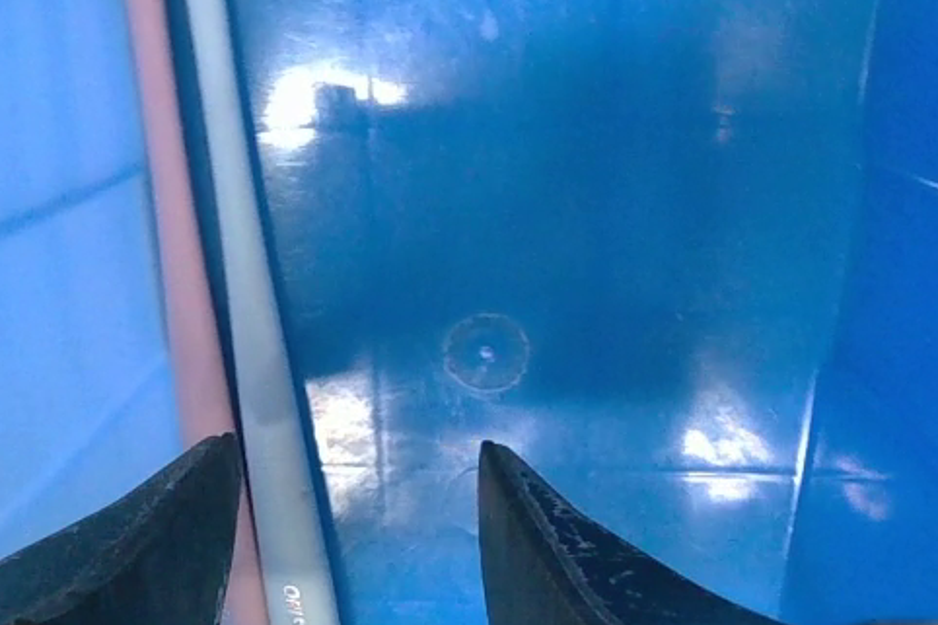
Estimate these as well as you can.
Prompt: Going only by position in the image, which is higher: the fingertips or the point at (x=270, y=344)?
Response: The point at (x=270, y=344) is higher in the image.

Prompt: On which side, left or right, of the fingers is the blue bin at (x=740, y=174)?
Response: Should be right.

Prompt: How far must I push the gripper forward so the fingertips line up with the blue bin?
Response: Estimated 3.7 centimeters.

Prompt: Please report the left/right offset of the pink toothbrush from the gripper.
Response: Should be 3.6 centimeters left.

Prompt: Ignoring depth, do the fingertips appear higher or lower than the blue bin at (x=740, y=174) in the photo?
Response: The fingertips are lower in the photo.

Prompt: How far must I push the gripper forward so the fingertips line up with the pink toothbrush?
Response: Estimated 5.2 centimeters.

